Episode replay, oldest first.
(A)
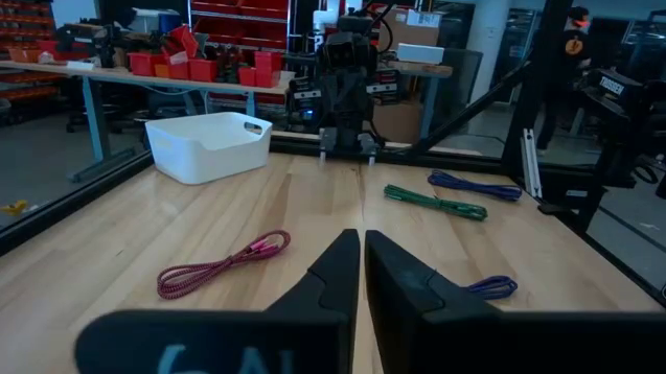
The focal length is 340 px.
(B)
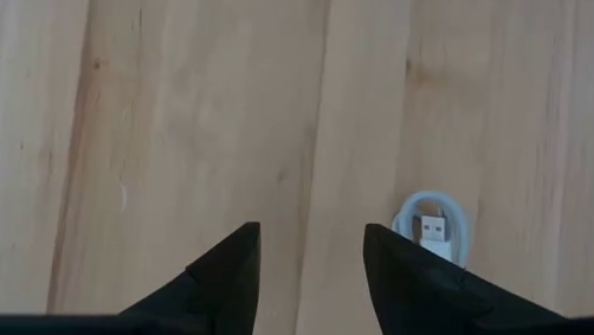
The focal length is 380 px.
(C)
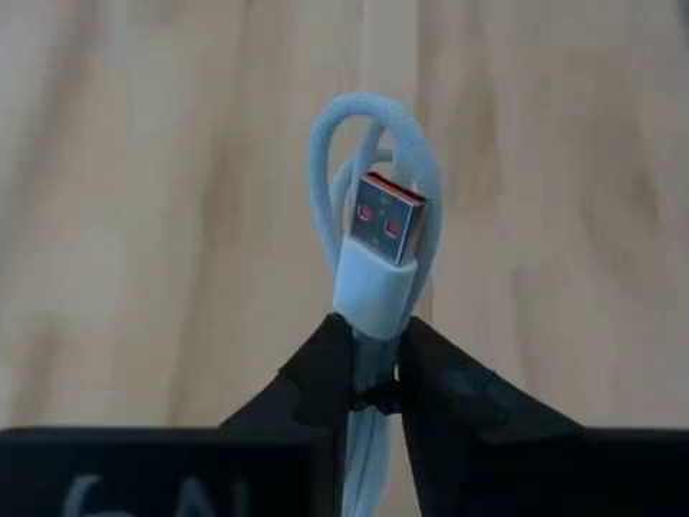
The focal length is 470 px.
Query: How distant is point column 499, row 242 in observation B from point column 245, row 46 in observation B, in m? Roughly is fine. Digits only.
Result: 0.2
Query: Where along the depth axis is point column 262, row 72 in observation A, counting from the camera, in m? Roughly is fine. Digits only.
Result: 2.2
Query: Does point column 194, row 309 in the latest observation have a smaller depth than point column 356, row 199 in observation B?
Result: no
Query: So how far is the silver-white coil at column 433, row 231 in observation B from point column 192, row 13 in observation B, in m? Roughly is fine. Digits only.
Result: 0.2
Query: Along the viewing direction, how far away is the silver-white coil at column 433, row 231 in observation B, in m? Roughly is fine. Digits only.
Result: 0.2
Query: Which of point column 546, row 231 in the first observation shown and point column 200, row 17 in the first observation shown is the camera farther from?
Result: point column 200, row 17 in the first observation shown
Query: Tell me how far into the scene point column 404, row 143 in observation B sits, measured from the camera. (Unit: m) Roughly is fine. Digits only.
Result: 0.2
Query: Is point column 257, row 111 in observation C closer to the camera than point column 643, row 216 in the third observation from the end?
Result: yes
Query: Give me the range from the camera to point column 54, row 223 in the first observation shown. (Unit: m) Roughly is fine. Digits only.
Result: 0.4
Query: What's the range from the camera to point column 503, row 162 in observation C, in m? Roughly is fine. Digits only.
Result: 0.3
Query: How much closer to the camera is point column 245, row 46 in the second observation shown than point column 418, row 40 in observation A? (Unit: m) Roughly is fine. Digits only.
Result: 2.3
